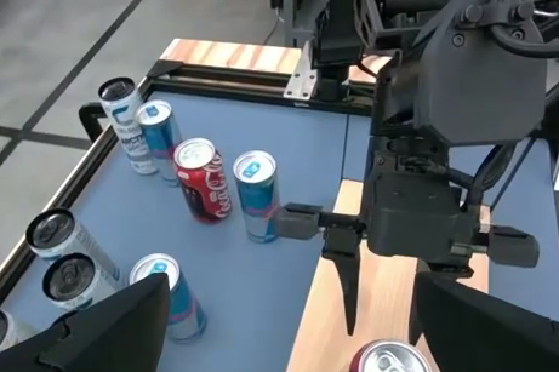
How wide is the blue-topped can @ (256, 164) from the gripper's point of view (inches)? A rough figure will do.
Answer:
2
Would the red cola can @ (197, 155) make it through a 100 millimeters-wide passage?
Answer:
Yep.
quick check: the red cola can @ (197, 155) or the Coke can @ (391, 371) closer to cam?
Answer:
Coke can
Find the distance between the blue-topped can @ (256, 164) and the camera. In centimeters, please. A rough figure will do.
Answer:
48
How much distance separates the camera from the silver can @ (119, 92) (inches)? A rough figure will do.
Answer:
22
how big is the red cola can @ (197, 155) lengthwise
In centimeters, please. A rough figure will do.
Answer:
13
